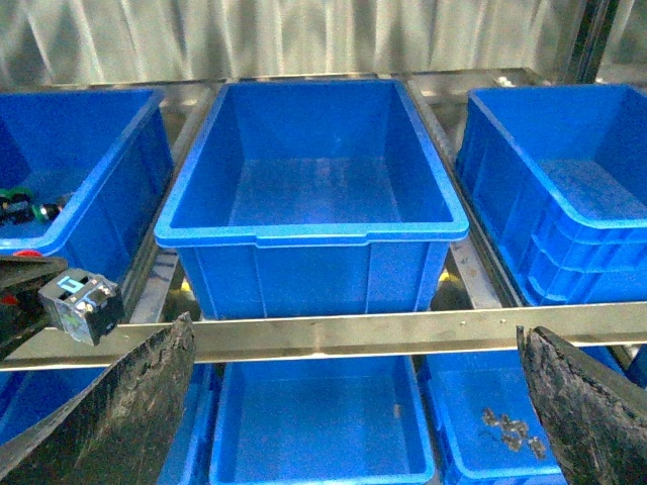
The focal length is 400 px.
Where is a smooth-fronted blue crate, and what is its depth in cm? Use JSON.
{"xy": [313, 204], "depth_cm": 76.2}
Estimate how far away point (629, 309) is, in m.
0.529
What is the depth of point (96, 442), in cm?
6.6
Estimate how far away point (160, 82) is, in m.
1.220
